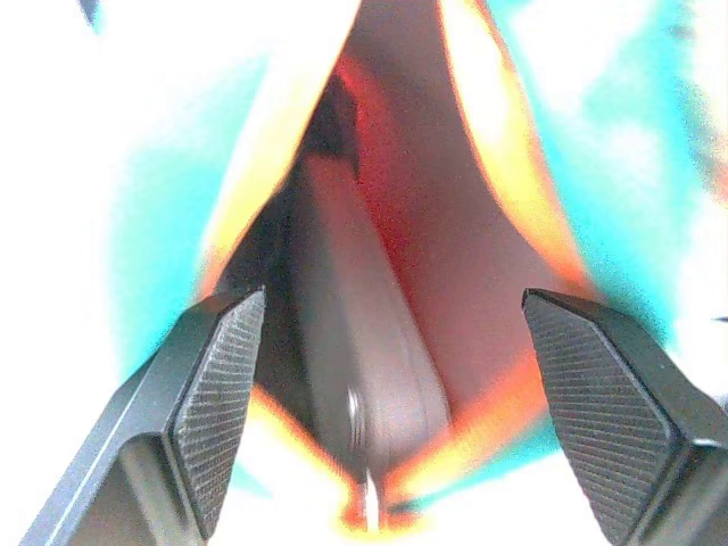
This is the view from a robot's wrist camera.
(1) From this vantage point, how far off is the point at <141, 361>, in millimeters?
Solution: 75 mm
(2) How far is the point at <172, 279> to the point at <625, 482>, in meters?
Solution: 0.081 m
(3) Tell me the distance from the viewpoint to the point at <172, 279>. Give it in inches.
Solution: 3.1 in
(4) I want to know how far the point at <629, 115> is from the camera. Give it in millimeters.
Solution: 71 mm
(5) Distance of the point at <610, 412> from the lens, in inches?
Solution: 2.8 in
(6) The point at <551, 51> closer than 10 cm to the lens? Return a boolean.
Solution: True
